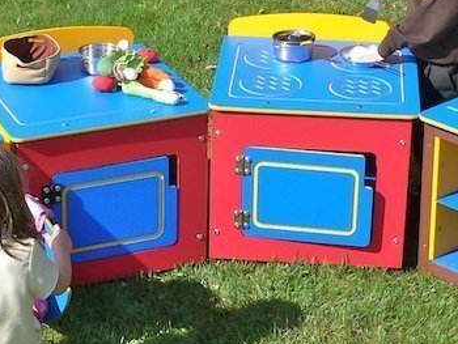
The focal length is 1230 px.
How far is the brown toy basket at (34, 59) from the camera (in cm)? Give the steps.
Edges: (0, 57), (60, 57)
Actual span ≈ 23.4 cm
Span in pixels = 60 - 0 = 60 px
Depth = focal length × actual span / span in pixels = 1230 × 23.4 / 60 = 479.7 cm
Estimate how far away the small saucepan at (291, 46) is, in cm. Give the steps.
Edges: (272, 40), (315, 40)
Actual span ≈ 17.5 cm
Span in pixels = 315 - 272 = 43 px
Depth = focal length × actual span / span in pixels = 1230 × 17.5 / 43 = 500.6 cm
